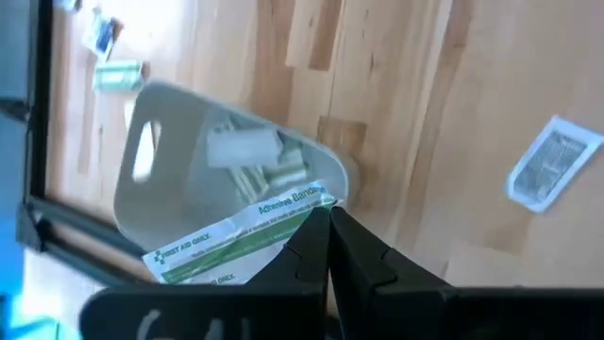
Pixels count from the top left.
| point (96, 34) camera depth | 38.0cm |
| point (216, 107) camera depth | 31.5cm |
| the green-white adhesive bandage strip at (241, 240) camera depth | 11.2cm |
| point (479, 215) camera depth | 22.9cm |
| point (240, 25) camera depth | 29.9cm |
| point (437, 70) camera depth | 23.3cm |
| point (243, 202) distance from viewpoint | 30.6cm |
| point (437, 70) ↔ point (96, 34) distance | 40.3cm |
